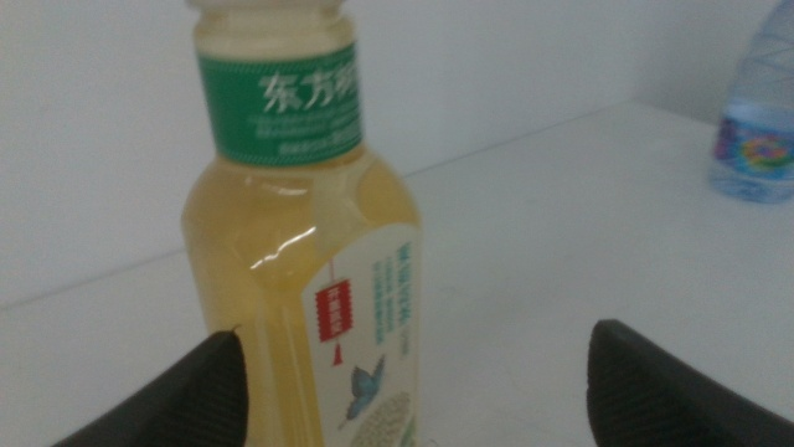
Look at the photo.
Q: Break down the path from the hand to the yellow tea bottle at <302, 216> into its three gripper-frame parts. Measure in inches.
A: left by 1.2, then up by 0.6, then forward by 2.1
